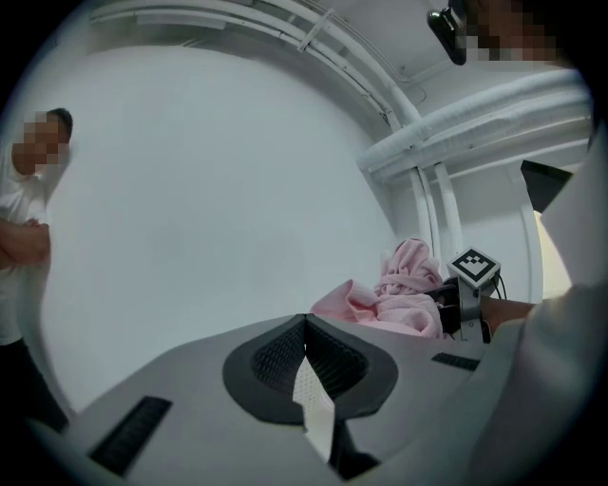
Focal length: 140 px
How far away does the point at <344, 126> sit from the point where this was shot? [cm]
90.9 cm.

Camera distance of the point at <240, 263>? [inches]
17.2 in.

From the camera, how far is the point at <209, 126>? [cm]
40.1 cm.

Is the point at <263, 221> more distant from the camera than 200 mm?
Yes.

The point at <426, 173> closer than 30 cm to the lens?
No.

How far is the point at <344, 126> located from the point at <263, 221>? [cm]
103.7 cm.

